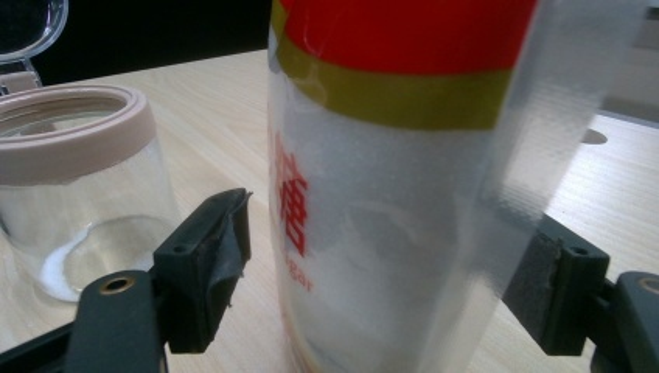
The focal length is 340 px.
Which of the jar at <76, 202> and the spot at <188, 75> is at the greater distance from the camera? spot at <188, 75>
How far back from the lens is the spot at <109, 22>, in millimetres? 578
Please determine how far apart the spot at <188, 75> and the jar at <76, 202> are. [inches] 16.8
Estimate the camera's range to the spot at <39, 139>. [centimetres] 13.0
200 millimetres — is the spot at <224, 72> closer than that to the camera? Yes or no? no
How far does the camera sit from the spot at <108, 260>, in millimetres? 168
